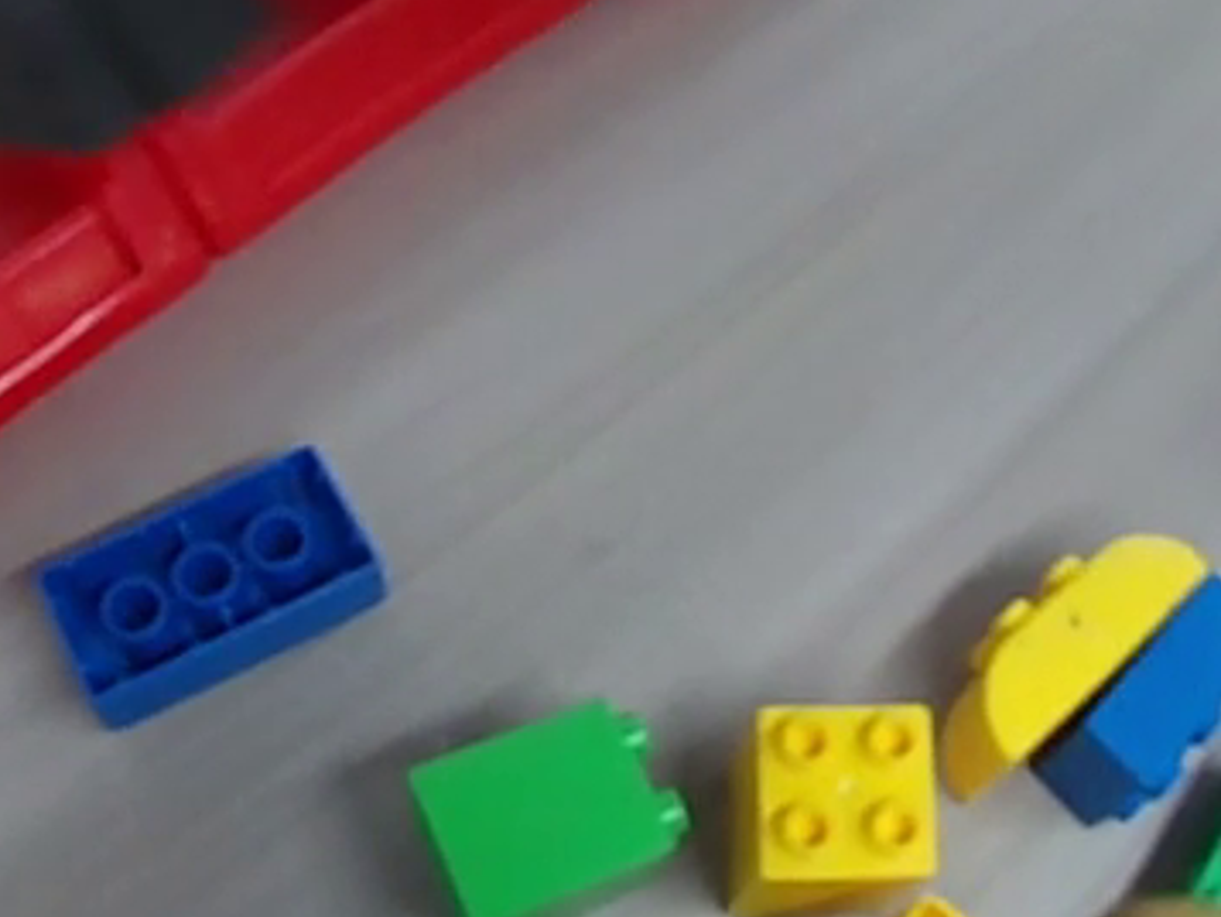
If this photo were rotated 90 degrees clockwise, would the blue brick at (244, 569) end up nearer the top or bottom?
Answer: top
If the picture were rotated 270 degrees clockwise, would the yellow lego at (836, 785) appear below or above the blue brick at (244, 569)?
Answer: above
